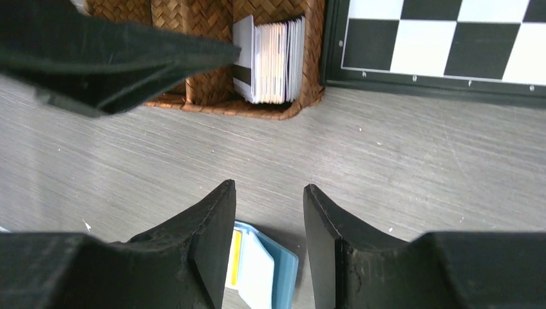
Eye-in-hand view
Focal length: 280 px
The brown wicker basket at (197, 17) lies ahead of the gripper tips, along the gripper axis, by 148 mm.
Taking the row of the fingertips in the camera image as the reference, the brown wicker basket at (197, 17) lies above it.
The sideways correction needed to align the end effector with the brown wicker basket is 60 mm to the left.
